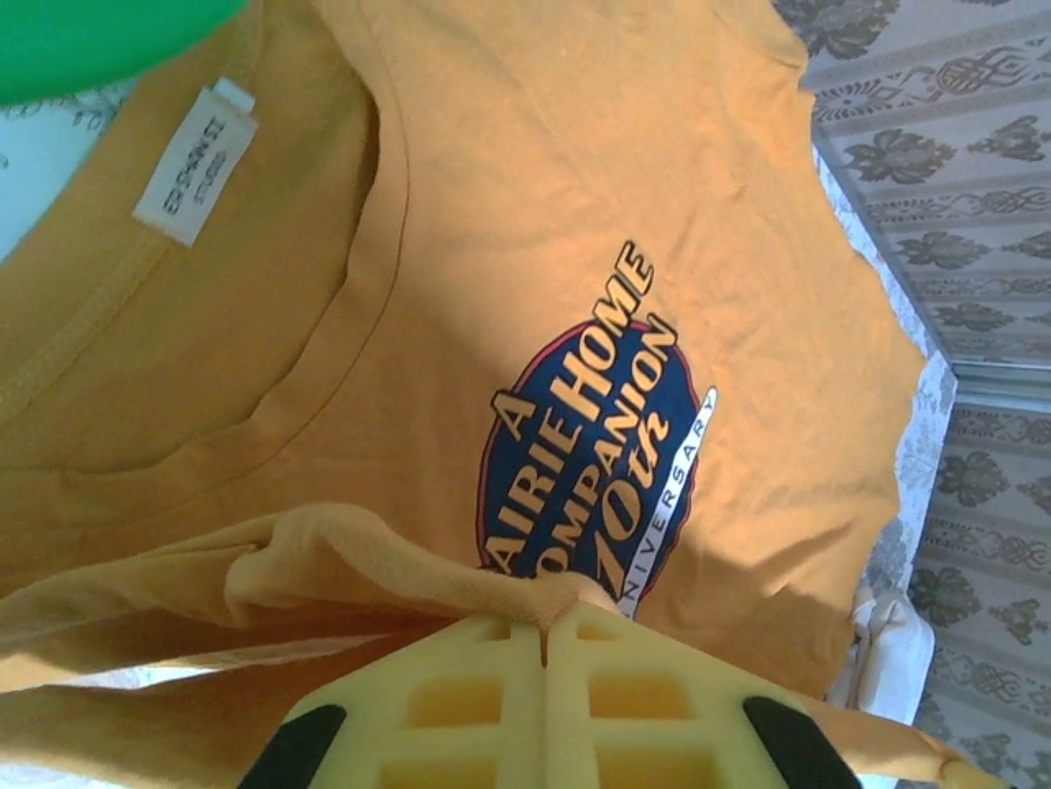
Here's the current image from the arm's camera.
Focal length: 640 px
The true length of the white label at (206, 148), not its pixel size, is 4.7 cm.
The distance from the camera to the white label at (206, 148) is 17.9 cm.
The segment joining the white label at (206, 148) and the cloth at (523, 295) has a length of 12.8 cm.
